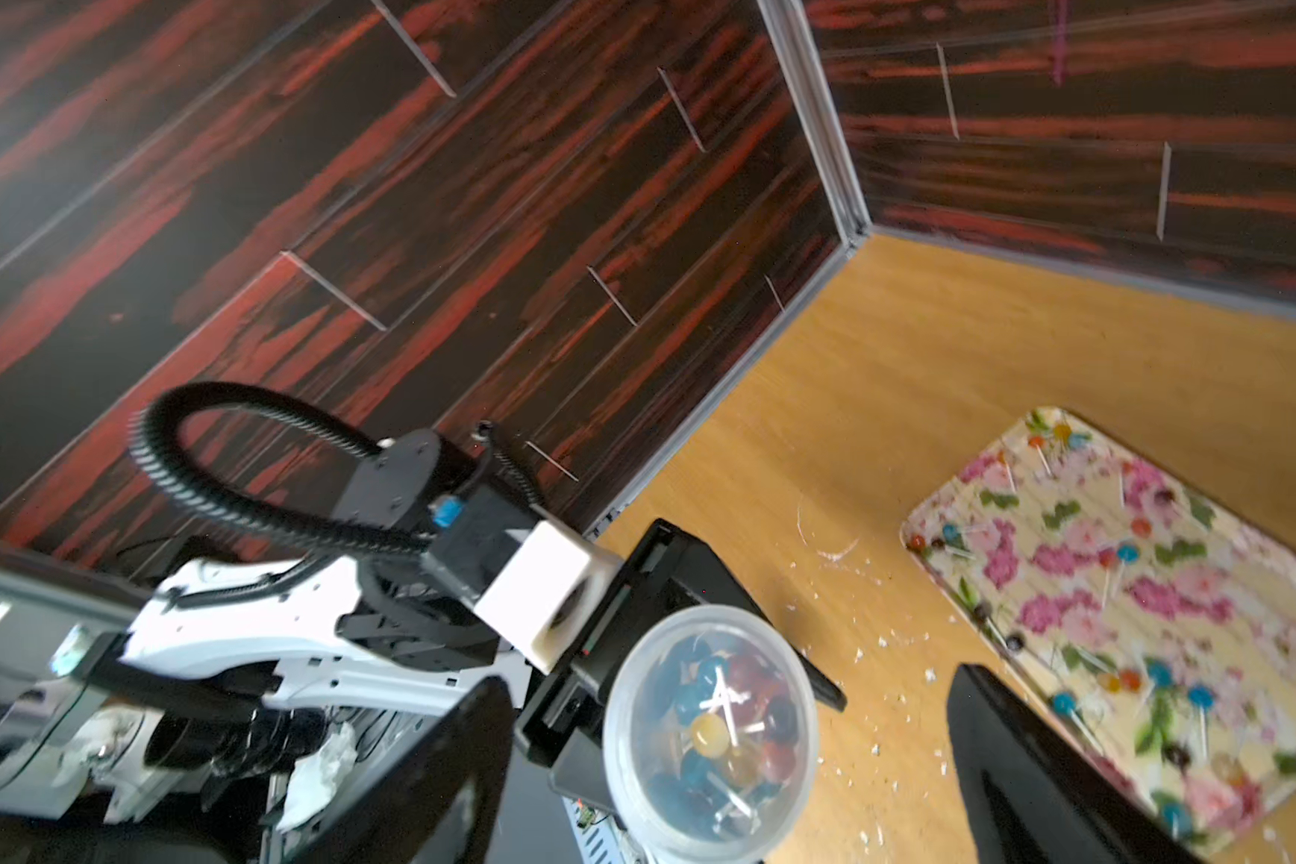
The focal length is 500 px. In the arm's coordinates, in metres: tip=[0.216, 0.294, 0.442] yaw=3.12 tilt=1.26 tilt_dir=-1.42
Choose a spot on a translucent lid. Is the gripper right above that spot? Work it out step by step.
Translucent lid: at (710, 719)
Going straight down, the gripper lands at: (812, 751)
Gap right in the picture ≈ -0.026 m
Gap up in the picture ≈ 0.008 m
Picture right, in the arm's axes = (cos(yaw), sin(yaw)) = (cos(3.12), sin(3.12)) = (-1.000, 0.022)
Picture up, in the arm's axes = (-sin(yaw), cos(yaw)) = (-0.022, -1.000)
Move = gap right × picture right + gap up × picture up = -0.026 × (-1.000, 0.022) + 0.008 × (-0.022, -1.000) = (0.026, -0.009) m
Goal = tip + move = (0.216, 0.294) + (0.026, -0.009) = (0.242, 0.285) m
Length of the move = √(0.026² + (-0.009)²) = 0.028 m
Lined up (within 0.02 m)? 0.028 ≥ 0.02, so no
